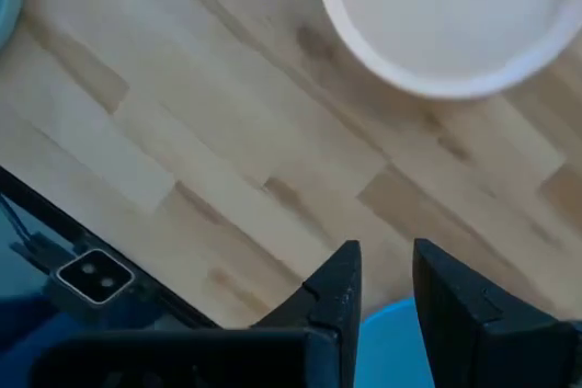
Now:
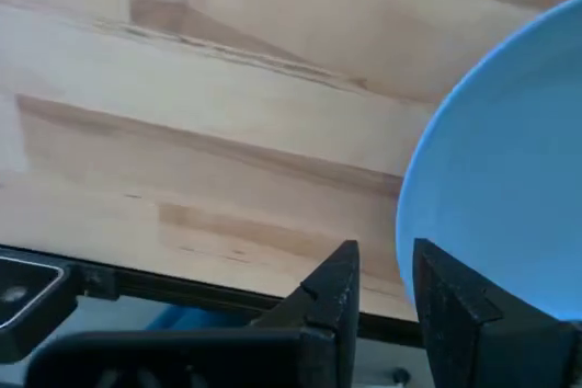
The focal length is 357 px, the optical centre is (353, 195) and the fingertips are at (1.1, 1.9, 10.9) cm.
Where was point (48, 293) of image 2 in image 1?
[126, 288]
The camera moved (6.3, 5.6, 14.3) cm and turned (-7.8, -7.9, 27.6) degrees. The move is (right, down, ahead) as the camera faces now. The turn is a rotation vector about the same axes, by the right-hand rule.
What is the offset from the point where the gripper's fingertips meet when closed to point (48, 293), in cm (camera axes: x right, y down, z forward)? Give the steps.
Match in image 1: (126, 288)
Lens distortion: small
Without the rotation = (126, 288) rotated by (7.8, 7.9, -27.6) degrees = (245, 308)
Shift in x = 245 - 48 = 197 px
Pixels from centre = 245 - 353 = -108 px
Depth = (focal length · move right - pixels from centre · move ahead) / shift = (357 · 6.3 - (-108) · 14.3) / 197 = (2249.1 - (-1544.4)) / 197 = 3793.5 / 197 = 19.3 cm
Right of the camera ≈ -16.8 cm
Down from the camera ≈ 5.4 cm
Offset = (right, down, depth) - fingertips = (-16.8, 5.4, 19.3) - (1.1, 1.9, 10.9) = (-17.9, 3.5, 8.4) cm
Between the fingers? no
